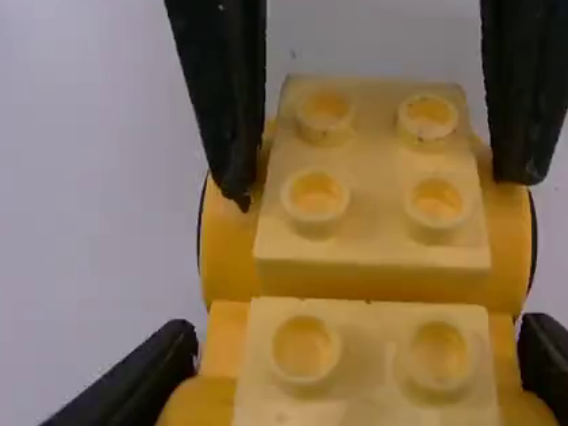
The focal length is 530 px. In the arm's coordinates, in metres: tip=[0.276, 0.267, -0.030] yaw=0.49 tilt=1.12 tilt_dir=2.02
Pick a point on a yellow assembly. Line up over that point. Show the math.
Yellow assembly: pixel (375, 242)
Where the gripper would land: (363, 348)
Error right in the picture ≈ -0.001 m
Error up in the picture ≈ 0.003 m
Picture right, in the arm's axes = (cos(yaw), sin(yaw)) = (cos(0.49), sin(0.49)) = (0.882, 0.471)
Picture up, in the arm's axes = (-sin(yaw), cos(yaw)) = (-0.471, 0.882)
Move = error right * picture right + error up * picture up = -0.001 * (0.882, 0.471) + 0.003 * (-0.471, 0.882) = (-0.002, 0.002) m
Goal = tip + move = (0.276, 0.267) + (-0.002, 0.002) = (0.274, 0.269) m
Length of the move = sqrt((-0.002)^2 + 0.002^2) = 0.003 m
Lined up to begin with (within 0.02 m)? 0.003 < 0.02, so yes
